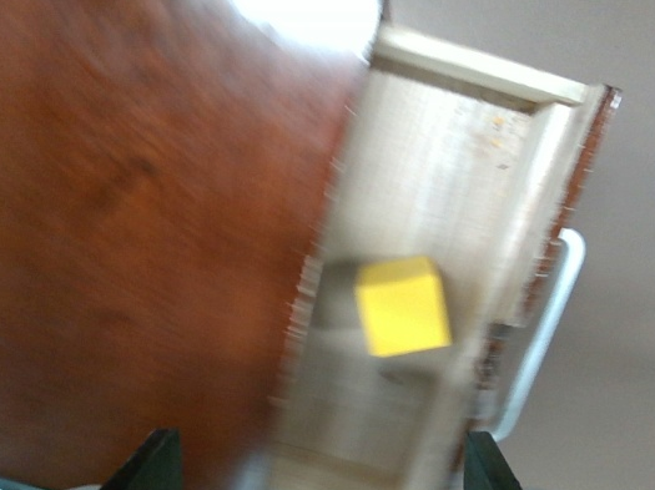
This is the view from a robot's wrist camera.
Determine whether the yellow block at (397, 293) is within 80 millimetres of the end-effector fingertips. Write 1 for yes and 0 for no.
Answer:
0
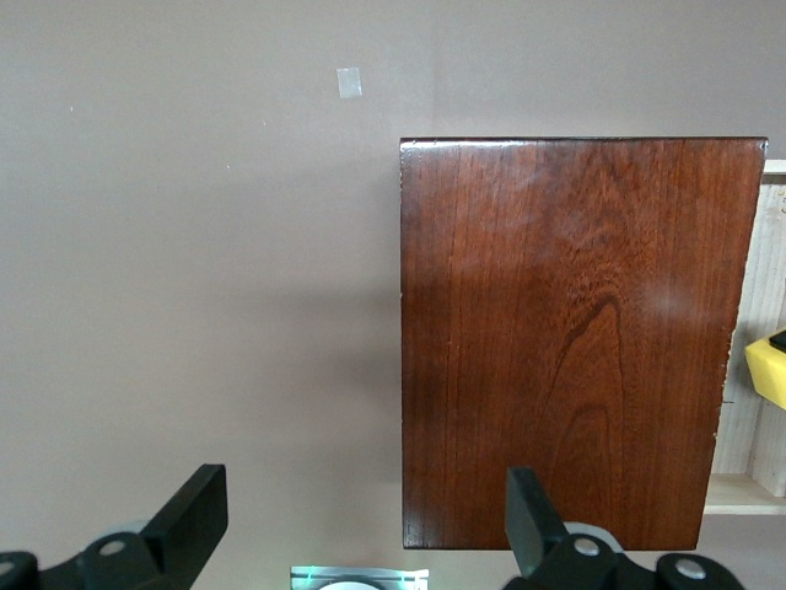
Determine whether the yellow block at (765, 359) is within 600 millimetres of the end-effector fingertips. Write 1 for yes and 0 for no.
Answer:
1
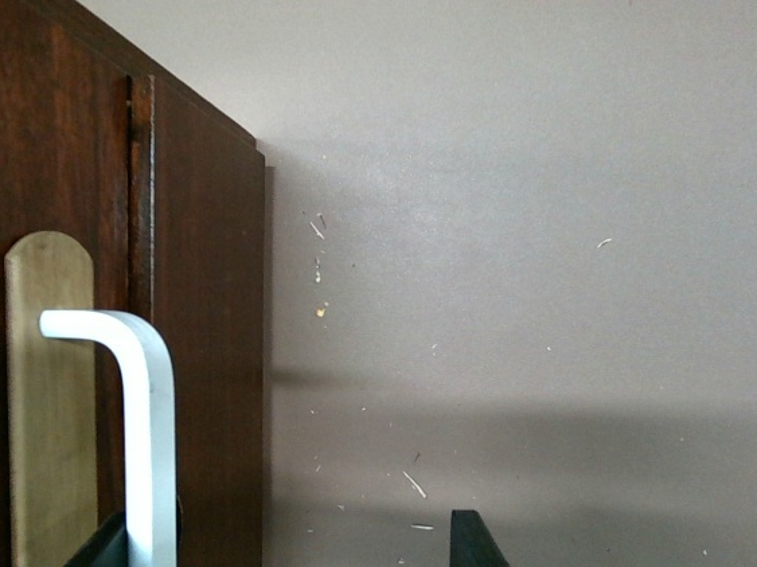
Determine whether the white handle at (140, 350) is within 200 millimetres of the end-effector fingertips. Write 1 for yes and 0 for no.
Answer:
1
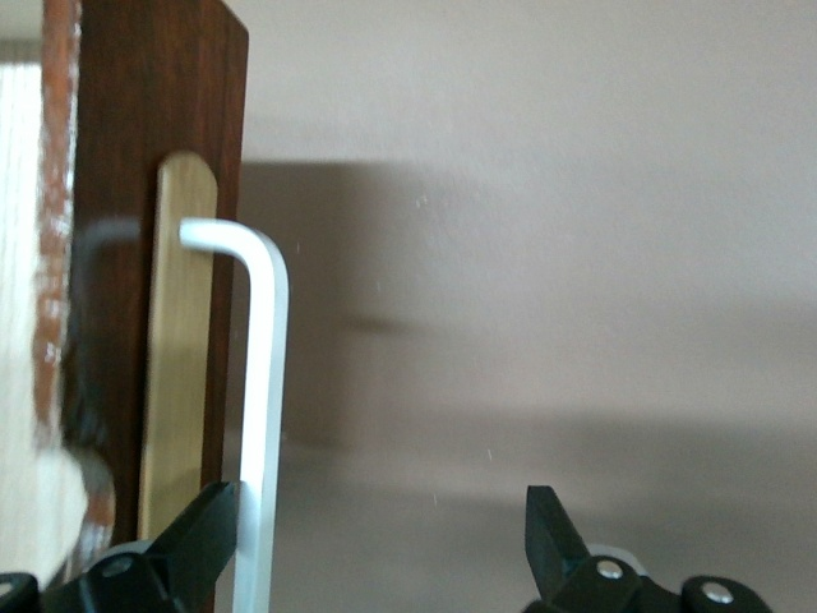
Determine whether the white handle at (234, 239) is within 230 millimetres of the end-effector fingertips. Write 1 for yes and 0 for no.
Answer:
1
